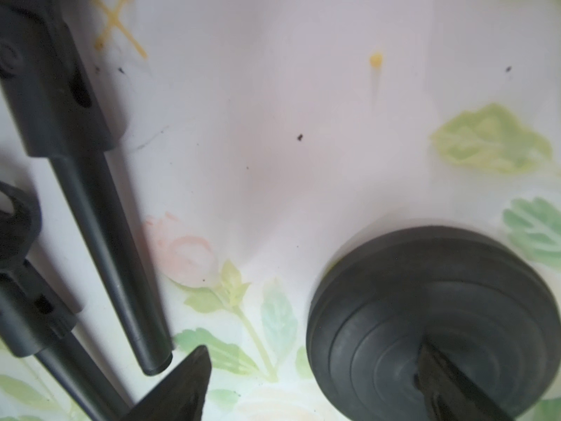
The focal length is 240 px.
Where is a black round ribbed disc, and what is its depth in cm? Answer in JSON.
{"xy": [435, 282], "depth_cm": 9.2}
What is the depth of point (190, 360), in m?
0.08
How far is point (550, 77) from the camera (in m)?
0.07
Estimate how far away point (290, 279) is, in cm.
11.2
